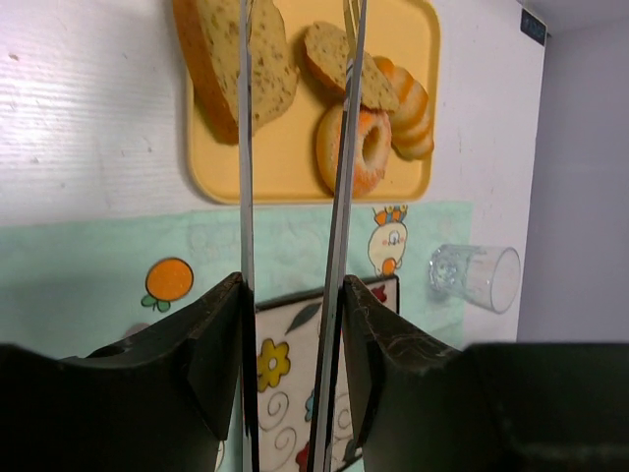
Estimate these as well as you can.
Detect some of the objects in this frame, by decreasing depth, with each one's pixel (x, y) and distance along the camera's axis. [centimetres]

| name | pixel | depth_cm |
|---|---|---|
| clear glass cup | [487, 277] | 45.6 |
| bread loaf | [412, 125] | 39.8 |
| bagel | [372, 148] | 36.9 |
| yellow tray | [285, 170] | 34.0 |
| bread slice | [326, 46] | 32.1 |
| light green placemat | [76, 288] | 24.6 |
| bread slice | [207, 29] | 24.1 |

